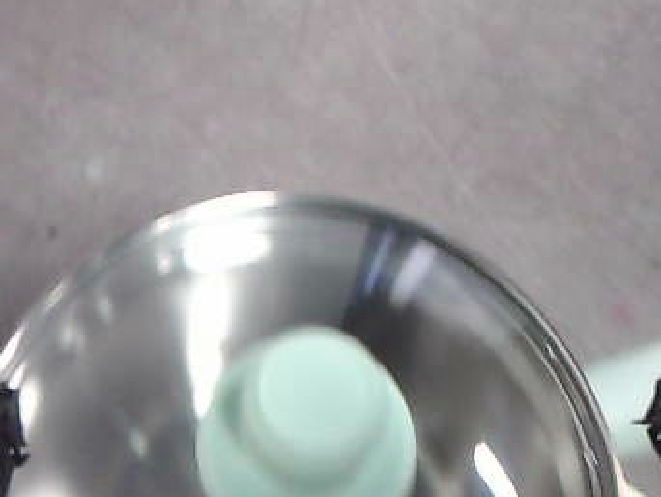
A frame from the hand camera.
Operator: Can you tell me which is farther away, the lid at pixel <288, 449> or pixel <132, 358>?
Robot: pixel <132, 358>
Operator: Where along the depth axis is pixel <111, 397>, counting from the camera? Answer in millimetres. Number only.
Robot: 224
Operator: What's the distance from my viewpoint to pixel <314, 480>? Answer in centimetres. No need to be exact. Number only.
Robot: 19
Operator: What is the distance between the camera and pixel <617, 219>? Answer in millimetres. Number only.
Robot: 454
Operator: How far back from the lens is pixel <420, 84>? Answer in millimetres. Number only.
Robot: 493
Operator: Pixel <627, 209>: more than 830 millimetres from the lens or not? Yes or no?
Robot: no
